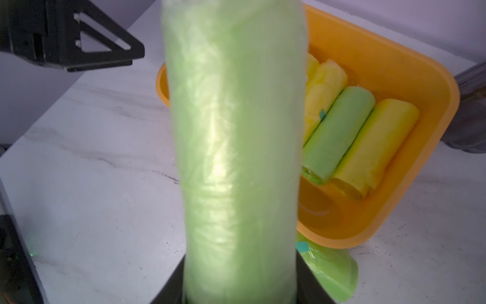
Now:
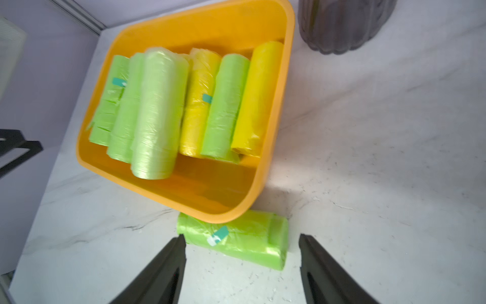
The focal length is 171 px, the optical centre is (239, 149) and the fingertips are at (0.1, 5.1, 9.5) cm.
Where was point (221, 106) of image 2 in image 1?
[338, 132]
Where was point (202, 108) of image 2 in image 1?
[315, 121]
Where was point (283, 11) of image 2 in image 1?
[447, 92]
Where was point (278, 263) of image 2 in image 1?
[344, 298]
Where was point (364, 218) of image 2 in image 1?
[412, 291]
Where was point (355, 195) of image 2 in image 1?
[413, 269]
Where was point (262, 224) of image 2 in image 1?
[345, 260]
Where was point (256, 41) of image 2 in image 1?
[382, 87]
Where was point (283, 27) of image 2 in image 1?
[429, 100]
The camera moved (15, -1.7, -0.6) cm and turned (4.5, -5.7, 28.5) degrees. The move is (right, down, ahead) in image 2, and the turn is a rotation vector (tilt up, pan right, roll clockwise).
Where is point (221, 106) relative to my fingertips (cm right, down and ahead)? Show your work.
Match in image 1: (338, 132)
Lens distortion: small
With the camera's turn undone = (338, 132) rotated by (-4.5, 5.7, -28.5) degrees = (341, 93)
Parallax in x = 341 - 221 = 120 px
Pixels from centre = 341 - 239 = 102 px
Depth = (focal length * move right - pixels from centre * move ahead) / parallax = (171 * 15 - 102 * (-0.6)) / 120 = (2565 - (-61.2)) / 120 = 2626.2 / 120 = 21.9 cm
Right of the camera ≈ -2.3 cm
Down from the camera ≈ -5.1 cm
From the fingertips = (right, down, depth) - fingertips = (-2.3, -5.1, 21.9) - (0.1, 5.1, 9.5) = (-2.4, -10.2, 12.4) cm
Between the fingers? no
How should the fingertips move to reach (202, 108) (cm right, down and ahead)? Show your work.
Match in image 1: (315, 121)
Lens distortion: small
With the camera's turn undone = (315, 121) rotated by (-4.5, 5.7, -28.5) degrees = (314, 95)
Parallax in x = 314 - 202 = 112 px
Pixels from centre = 314 - 239 = 75 px
Depth = (focal length * move right - pixels from centre * move ahead) / parallax = (171 * 15 - 75 * (-0.6)) / 112 = (2565 - (-45)) / 112 = 2610 / 112 = 23.3 cm
Right of the camera ≈ -5.1 cm
Down from the camera ≈ -5.2 cm
From the fingertips = (right, down, depth) - fingertips = (-5.1, -5.2, 23.3) - (0.1, 5.1, 9.5) = (-5.2, -10.3, 13.8) cm
Between the fingers? no
